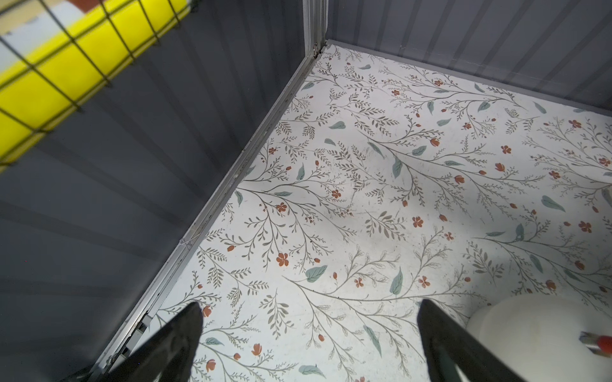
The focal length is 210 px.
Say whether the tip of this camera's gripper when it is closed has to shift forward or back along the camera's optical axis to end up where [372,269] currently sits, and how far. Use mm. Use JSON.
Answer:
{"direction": "forward", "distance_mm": 208}

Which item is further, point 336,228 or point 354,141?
point 354,141

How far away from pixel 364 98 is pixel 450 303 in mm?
362

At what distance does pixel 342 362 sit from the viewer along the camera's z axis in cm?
26.0

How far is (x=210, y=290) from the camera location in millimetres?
301

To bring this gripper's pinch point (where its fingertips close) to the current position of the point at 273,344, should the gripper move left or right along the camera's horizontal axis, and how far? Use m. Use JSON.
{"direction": "left", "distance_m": 0.042}

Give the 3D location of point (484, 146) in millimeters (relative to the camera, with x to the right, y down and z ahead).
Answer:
(317, -73, 381)

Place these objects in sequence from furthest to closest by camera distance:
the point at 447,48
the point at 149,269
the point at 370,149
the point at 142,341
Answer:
the point at 447,48
the point at 370,149
the point at 149,269
the point at 142,341

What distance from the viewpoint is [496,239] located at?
31.3cm

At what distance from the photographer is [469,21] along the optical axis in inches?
15.37

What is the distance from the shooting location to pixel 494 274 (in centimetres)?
29.3

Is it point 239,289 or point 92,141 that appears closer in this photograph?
point 92,141

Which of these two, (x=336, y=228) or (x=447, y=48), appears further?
(x=447, y=48)

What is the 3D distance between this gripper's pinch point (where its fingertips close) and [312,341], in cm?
21.7

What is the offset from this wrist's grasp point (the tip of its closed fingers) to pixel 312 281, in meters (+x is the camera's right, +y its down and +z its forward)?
(0.008, 0.069, 0.205)

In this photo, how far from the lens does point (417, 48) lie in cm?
45.6

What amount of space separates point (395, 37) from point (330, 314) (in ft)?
1.688

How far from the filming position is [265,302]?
29.2 cm

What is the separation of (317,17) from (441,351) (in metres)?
0.554

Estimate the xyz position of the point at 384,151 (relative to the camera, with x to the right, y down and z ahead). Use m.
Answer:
(0.140, -0.067, 0.386)

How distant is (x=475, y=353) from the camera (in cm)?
6.5

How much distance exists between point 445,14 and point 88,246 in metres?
0.635

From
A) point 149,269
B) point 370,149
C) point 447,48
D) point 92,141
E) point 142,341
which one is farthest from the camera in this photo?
point 447,48

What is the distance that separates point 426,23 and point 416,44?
0.038m

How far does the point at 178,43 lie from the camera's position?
241mm

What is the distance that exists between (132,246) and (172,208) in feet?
0.210

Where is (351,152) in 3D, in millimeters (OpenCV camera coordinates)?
(82, -65, 388)
